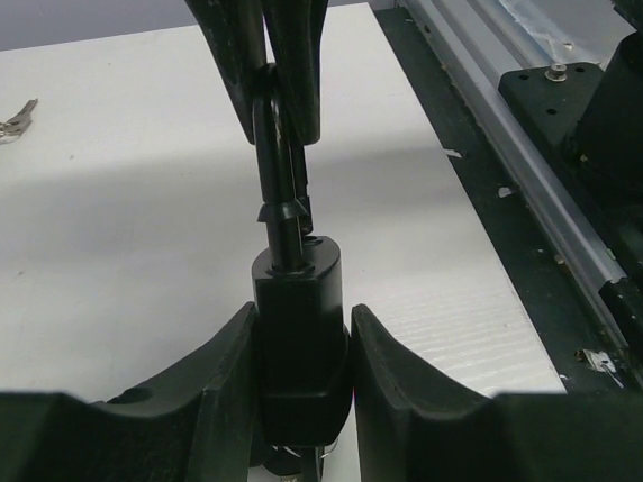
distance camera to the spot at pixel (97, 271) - 22.7 centimetres
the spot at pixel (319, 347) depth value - 11.4 centimetres
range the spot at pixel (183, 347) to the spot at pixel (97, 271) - 7.1 centimetres
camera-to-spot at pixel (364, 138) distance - 28.5 centimetres
